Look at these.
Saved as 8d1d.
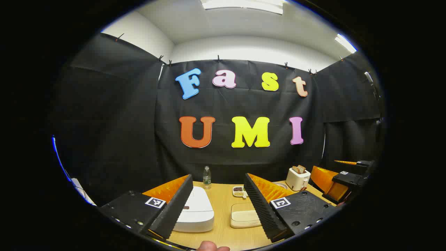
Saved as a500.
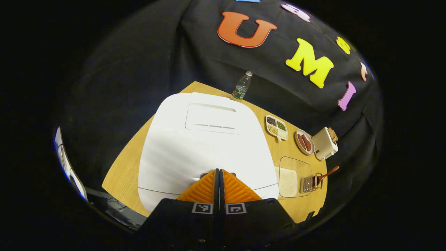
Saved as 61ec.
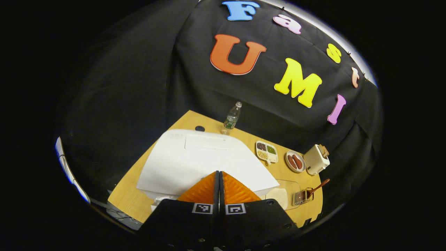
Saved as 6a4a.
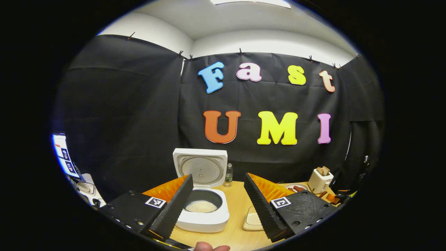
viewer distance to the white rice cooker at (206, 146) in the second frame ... 0.164 m
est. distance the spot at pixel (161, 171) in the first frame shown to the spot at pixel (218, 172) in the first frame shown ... 0.530 m
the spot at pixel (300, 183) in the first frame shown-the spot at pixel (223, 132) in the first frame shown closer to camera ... The spot at pixel (300, 183) in the first frame shown
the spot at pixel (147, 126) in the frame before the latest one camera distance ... 0.644 m
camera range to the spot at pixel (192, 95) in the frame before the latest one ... 0.652 m
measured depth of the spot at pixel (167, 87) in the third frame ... 0.628 m
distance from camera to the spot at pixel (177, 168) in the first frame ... 0.855 m
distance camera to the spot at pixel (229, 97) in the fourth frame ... 0.877 m
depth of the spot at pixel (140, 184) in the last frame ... 0.559 m
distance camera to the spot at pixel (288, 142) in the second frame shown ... 0.475 m
